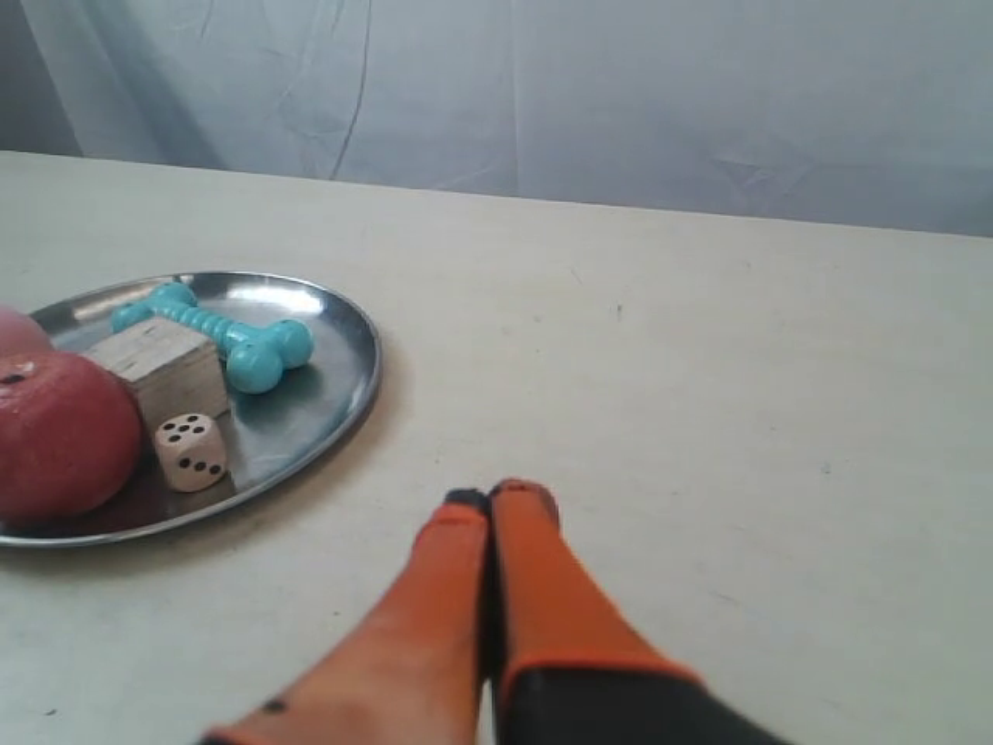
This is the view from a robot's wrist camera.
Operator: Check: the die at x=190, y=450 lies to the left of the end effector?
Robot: Yes
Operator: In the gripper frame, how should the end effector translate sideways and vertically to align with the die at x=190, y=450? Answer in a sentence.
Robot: To line the gripper up with the die at x=190, y=450 in its own frame, it should move 14.5 cm to the left and 10.9 cm down.
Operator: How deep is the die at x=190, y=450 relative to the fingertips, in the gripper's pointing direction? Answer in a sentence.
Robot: Depth-wise, along the approach, the die at x=190, y=450 lies in front of the fingers by 23.3 cm.
